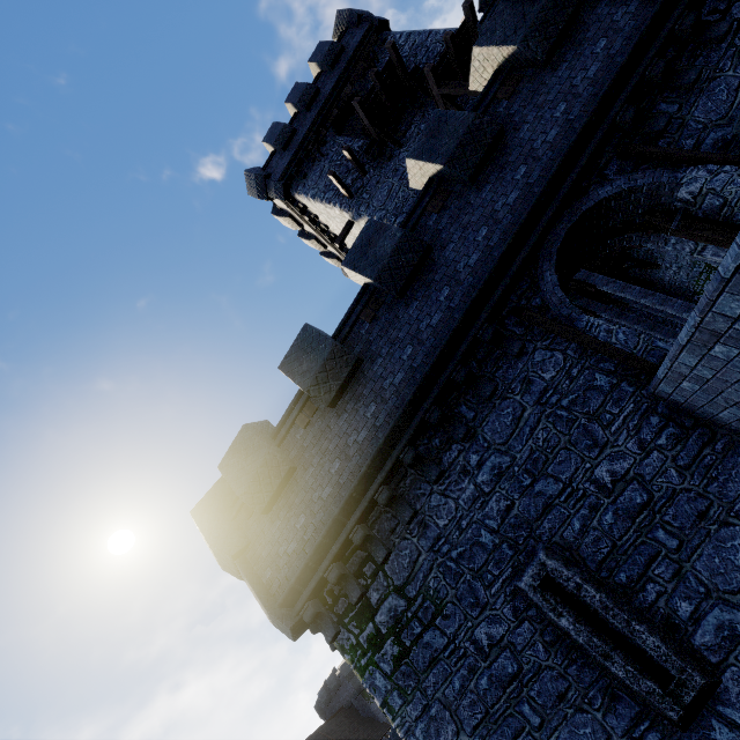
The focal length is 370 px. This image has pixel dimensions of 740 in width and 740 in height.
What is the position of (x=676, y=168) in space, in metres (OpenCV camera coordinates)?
(5.62, -3.70, 6.78)

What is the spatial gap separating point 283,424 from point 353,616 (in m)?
4.53

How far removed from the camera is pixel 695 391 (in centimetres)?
485

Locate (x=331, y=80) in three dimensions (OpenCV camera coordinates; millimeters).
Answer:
(-2105, -15742, 20109)

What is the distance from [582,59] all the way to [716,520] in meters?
9.11

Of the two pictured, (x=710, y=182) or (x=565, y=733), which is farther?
(x=710, y=182)

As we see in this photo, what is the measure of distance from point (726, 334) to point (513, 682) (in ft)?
20.3

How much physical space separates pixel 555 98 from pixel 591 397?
21.0ft

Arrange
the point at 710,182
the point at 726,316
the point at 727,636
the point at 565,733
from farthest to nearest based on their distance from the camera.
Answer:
the point at 710,182 > the point at 565,733 > the point at 727,636 > the point at 726,316

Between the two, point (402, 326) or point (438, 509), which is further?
point (402, 326)

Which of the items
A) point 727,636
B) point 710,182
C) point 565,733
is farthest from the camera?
point 710,182

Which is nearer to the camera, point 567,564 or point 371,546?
point 567,564

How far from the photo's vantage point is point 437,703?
6543 mm

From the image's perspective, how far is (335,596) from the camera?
8008 millimetres

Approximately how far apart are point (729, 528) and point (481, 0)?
18.3m

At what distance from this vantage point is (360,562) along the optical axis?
793cm

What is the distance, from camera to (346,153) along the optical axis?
1634cm

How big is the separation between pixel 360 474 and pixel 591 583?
4359mm

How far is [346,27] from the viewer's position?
2055 centimetres

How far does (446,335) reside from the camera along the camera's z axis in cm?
768

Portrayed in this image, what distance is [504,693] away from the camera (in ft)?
20.0

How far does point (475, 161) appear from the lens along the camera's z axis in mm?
8141

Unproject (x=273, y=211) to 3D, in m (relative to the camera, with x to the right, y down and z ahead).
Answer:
(-6.12, -10.08, 23.45)
